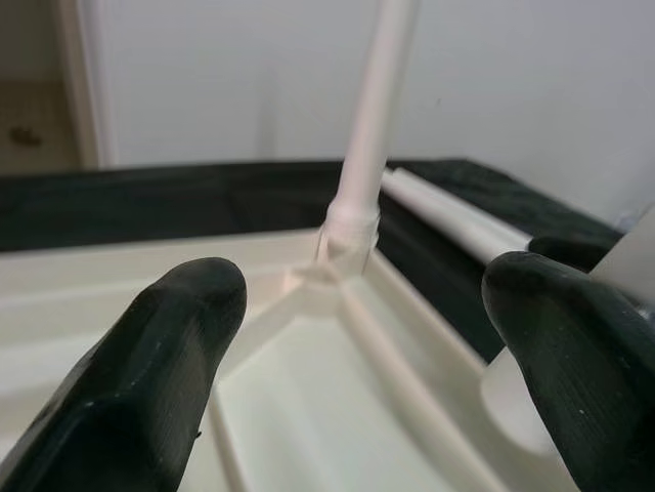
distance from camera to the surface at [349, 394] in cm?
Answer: 24.8cm
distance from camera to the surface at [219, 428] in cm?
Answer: 21.2cm
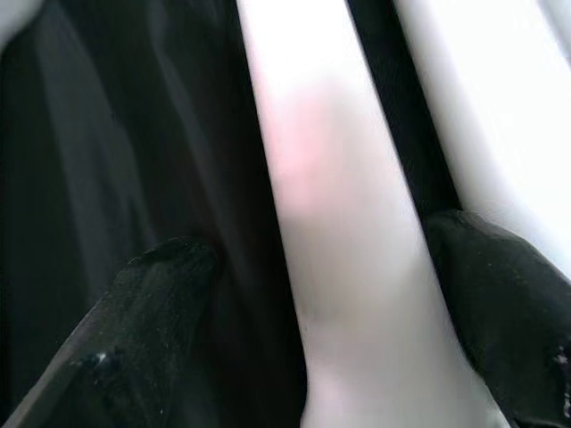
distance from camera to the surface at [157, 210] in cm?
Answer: 10.6cm
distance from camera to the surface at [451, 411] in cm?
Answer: 7.1cm
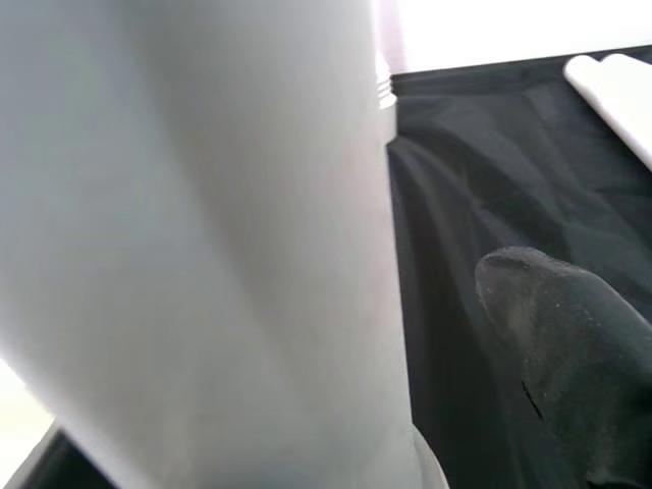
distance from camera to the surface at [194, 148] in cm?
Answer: 4.2cm
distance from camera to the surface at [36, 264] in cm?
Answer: 5.0cm
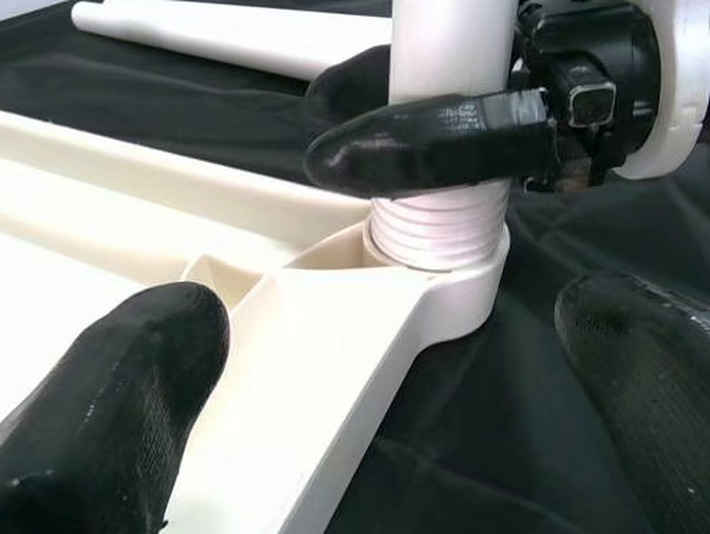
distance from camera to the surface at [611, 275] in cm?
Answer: 9.4cm
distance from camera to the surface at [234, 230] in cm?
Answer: 24.9cm
